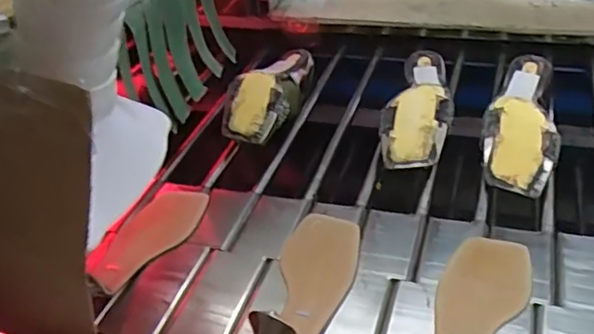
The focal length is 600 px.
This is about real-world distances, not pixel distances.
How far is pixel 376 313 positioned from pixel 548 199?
244 mm

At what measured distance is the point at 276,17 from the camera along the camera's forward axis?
101.2 cm

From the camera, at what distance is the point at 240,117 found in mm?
752

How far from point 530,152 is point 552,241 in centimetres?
10.9

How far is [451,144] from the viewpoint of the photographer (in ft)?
3.258

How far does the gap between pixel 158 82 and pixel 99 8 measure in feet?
1.006

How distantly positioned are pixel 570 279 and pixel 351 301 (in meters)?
0.203

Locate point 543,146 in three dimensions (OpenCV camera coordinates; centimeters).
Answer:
(27.1, -2.2, 65.7)

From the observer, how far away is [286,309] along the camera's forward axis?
0.541 metres

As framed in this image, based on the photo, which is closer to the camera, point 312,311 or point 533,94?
point 312,311

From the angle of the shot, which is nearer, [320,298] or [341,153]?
[320,298]

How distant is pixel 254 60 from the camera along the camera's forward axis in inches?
40.61

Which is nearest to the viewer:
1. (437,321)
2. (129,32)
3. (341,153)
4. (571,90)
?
(437,321)

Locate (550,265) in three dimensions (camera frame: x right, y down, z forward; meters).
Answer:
(0.241, 0.093, 0.568)

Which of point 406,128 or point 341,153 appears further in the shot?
point 341,153

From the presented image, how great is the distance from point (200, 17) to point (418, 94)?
0.991 feet

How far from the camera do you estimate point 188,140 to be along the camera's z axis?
809mm

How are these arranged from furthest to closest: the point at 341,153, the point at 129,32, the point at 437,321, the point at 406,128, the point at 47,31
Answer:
1. the point at 341,153
2. the point at 406,128
3. the point at 129,32
4. the point at 437,321
5. the point at 47,31

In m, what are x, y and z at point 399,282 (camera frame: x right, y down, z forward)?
(0.098, 0.110, 0.572)

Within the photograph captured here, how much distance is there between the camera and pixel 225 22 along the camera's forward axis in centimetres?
101.9

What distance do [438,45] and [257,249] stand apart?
0.520 meters

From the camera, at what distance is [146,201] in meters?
0.731

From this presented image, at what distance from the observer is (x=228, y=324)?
1.804 ft
